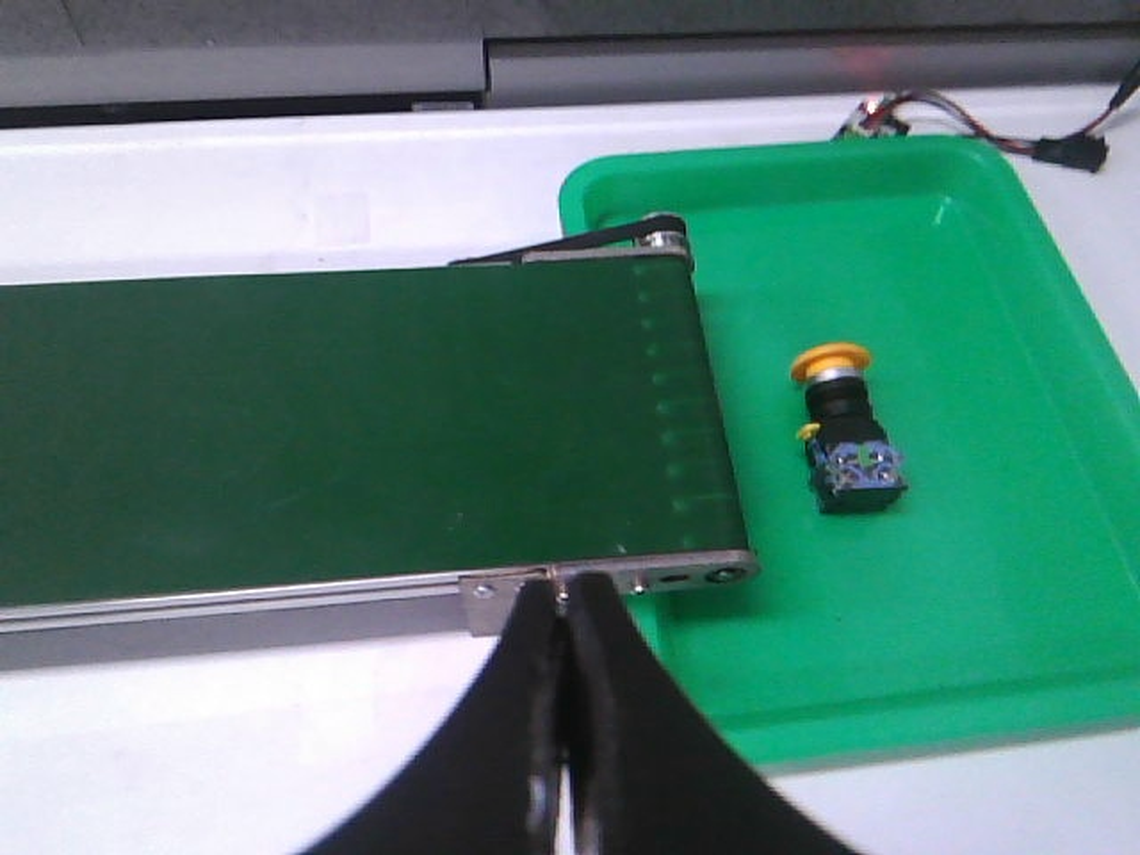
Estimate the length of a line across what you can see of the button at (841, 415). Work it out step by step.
True size: about 8.2 cm
Opposite edges: (823, 344), (865, 511)
Apparent size = sqrt((865 - 823)^2 + (511 - 344)^2) = 172 px
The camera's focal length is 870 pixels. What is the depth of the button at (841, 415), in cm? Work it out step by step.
Depth = focal length * true size / apparent size = 870 * 8.2 / 172 = 41.5 cm
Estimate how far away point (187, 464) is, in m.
0.34
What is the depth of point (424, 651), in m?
0.38
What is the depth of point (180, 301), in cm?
38.2
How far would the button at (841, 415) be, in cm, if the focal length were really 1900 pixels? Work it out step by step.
Depth = focal length * true size / apparent size = 1900 * 8.2 / 172 = 90.6 cm
